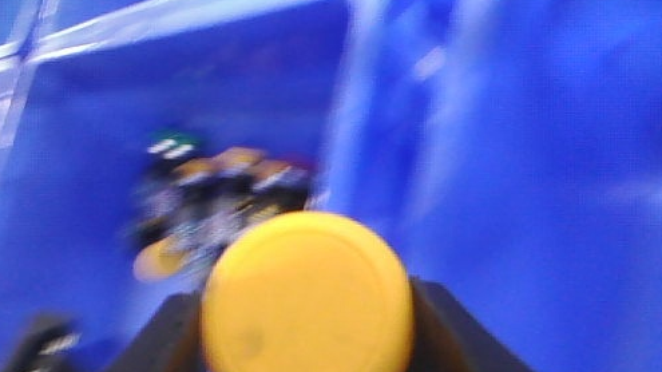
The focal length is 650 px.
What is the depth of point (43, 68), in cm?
51.0
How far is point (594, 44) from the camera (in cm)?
24.6
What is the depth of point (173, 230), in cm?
53.8
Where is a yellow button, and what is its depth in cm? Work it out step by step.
Location: (306, 305)
Edge pixels: (202, 323), (412, 323)
Span in pixels = 412 - 202 = 210 px
True span ≈ 3.1 cm
Depth = focal length * true span / span in pixels = 650 * 3.1 / 210 = 9.6 cm
